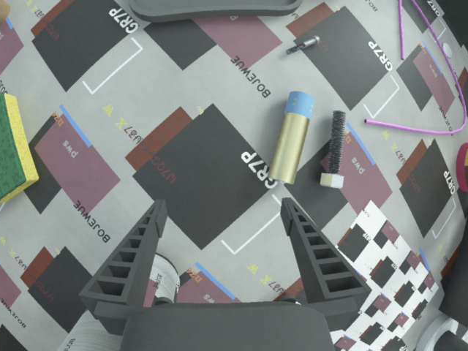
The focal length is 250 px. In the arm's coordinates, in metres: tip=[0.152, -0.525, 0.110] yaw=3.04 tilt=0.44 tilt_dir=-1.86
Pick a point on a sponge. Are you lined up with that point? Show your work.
Sponge: at (1, 149)
Going straight down, the gripper lands at: (216, 192)
Error right in the image ≈ -0.185 m
Error up in the image ≈ 0.040 m
Image right, in the arm's axes = (cos(yaw), sin(yaw)) = (cos(3.04), sin(3.04)) = (-0.995, 0.101)
Image up, in the arm's axes = (-sin(yaw), cos(yaw)) = (-0.101, -0.995)
Move = error right × image right + error up × image up = -0.185 × (-0.995, 0.101) + 0.040 × (-0.101, -0.995) = (0.180, -0.058) m
Target = tip + move = (0.152, -0.525) + (0.180, -0.058) = (0.332, -0.583) m
Distance to move = √(0.180² + (-0.058)²) = 0.189 m
Lined up (within 0.02 m)? 0.189 ≥ 0.02, so no
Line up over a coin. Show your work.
Coin: at (447, 50)
Going straight down, the gripper lands at: (216, 192)
Error right in the image ≈ 0.309 m
Error up in the image ≈ 0.177 m
Image right, in the arm's axes = (cos(yaw), sin(yaw)) = (cos(3.04), sin(3.04)) = (-0.995, 0.101)
Image up, in the arm's axes = (-sin(yaw), cos(yaw)) = (-0.101, -0.995)
Move = error right × image right + error up × image up = 0.309 × (-0.995, 0.101) + 0.177 × (-0.101, -0.995) = (-0.325, -0.145) m
Target = tip + move = (0.152, -0.525) + (-0.325, -0.145) = (-0.173, -0.670) m
Distance to move = √((-0.325)² + (-0.145)²) = 0.356 m
Lined up already (within 0.02 m)? 0.356 ≥ 0.02, so no
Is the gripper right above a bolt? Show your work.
Bolt: at (335, 151)
Going straight down, the gripper lands at: (216, 192)
Error right in the image ≈ 0.094 m
Error up in the image ≈ 0.032 m
Image right, in the arm's axes = (cos(yaw), sin(yaw)) = (cos(3.04), sin(3.04)) = (-0.995, 0.101)
Image up, in the arm's axes = (-sin(yaw), cos(yaw)) = (-0.101, -0.995)
Move = error right × image right + error up × image up = 0.094 × (-0.995, 0.101) + 0.032 × (-0.101, -0.995) = (-0.097, -0.022) m
Target = tip + move = (0.152, -0.525) + (-0.097, -0.022) = (0.055, -0.547) m
Distance to move = √((-0.097)² + (-0.022)²) = 0.099 m
Lined up (within 0.02 m)? 0.099 ≥ 0.02, so no
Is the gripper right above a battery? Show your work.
Battery: at (291, 137)
Going straight down, the gripper lands at: (216, 192)
Error right in the image ≈ 0.053 m
Error up in the image ≈ 0.041 m
Image right, in the arm's axes = (cos(yaw), sin(yaw)) = (cos(3.04), sin(3.04)) = (-0.995, 0.101)
Image up, in the arm's axes = (-sin(yaw), cos(yaw)) = (-0.101, -0.995)
Move = error right × image right + error up × image up = 0.053 × (-0.995, 0.101) + 0.041 × (-0.101, -0.995) = (-0.057, -0.035) m
Target = tip + move = (0.152, -0.525) + (-0.057, -0.035) = (0.095, -0.560) m
Distance to move = √((-0.057)² + (-0.035)²) = 0.067 m
Lined up (within 0.02 m)? 0.067 ≥ 0.02, so no
